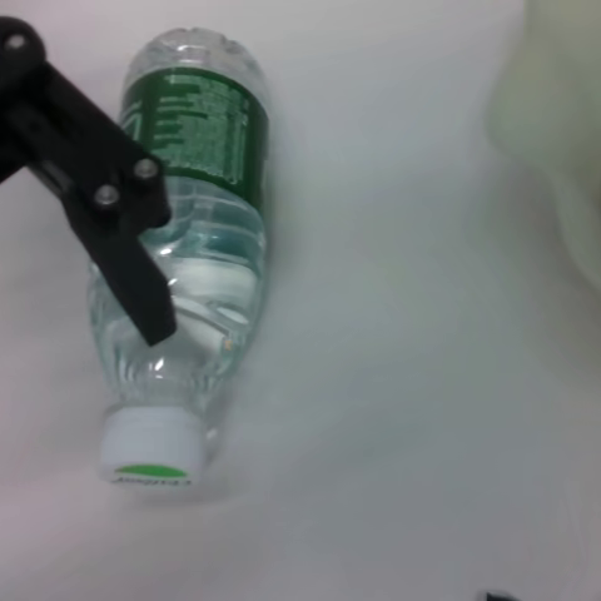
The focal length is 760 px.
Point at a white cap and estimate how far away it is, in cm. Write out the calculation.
Location: (152, 450)
Edges: (100, 446), (207, 446)
Size in pixels = 207 − 100 = 107 px
True size ≈ 3.1 cm
Depth = focal length × true size / size in pixels = 760 × 3.1 / 107 = 22.0 cm
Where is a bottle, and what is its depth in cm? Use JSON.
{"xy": [194, 212], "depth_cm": 25.4}
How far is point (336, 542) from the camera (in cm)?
24.6
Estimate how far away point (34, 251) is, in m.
0.325
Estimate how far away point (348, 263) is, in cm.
30.4
